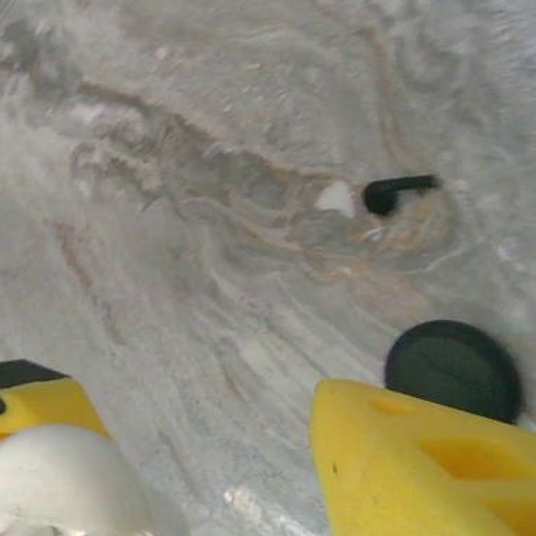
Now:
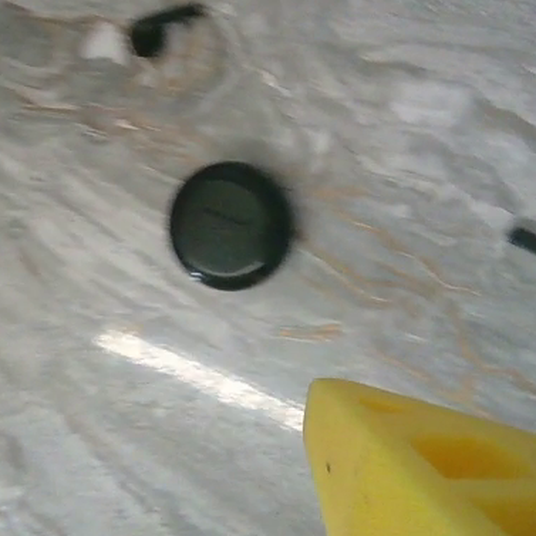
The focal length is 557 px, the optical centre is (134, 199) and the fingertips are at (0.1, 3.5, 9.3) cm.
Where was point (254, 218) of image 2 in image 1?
[481, 381]
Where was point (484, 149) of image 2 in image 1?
out of view
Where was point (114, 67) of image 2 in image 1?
[343, 219]
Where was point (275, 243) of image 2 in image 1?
[502, 409]
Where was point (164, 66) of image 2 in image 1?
[392, 225]
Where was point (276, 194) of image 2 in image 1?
[505, 361]
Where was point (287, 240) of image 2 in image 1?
[515, 412]
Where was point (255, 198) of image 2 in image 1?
[483, 362]
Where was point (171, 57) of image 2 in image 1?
[400, 218]
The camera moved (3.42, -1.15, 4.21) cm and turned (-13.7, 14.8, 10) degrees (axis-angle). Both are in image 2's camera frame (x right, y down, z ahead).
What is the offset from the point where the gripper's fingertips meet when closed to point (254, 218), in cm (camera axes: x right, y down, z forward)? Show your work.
In image 1: (481, 381)
Lens distortion: too large to triangulate
Depth by eye ≈ 20.0 cm
Right of the camera = (x − centre x) × depth ÷ focal length = (254 − 134) × 20.0 ÷ 557 = 4.3 cm
Down from the camera = (y − centre y) × depth ÷ focal length = (218 − 199) × 20.0 ÷ 557 = 0.7 cm
Offset = (right, down, depth) − fingertips = (4.3, 0.7, 20.0) − (0.1, 3.5, 9.3) = (4.2, -2.8, 10.7) cm
Would the fingertips close on that exact spot? no
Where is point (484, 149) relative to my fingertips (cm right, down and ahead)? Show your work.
In image 1: out of view, so can't triangulate
Depth by eye ≈ 18.0 cm
Right of the camera = (x − centre x) × depth ÷ focal length = (484 − 134) × 18.0 ÷ 557 = 11.3 cm
Down from the camera = (y − centre y) × depth ÷ focal length = (149 − 199) × 18.0 ÷ 557 = -1.6 cm
Offset = (right, down, depth) − fingertips = (11.3, -1.6, 18.0) − (0.1, 3.5, 9.3) = (11.2, -5.1, 8.7) cm
Would the fingertips close on that exact spot? no
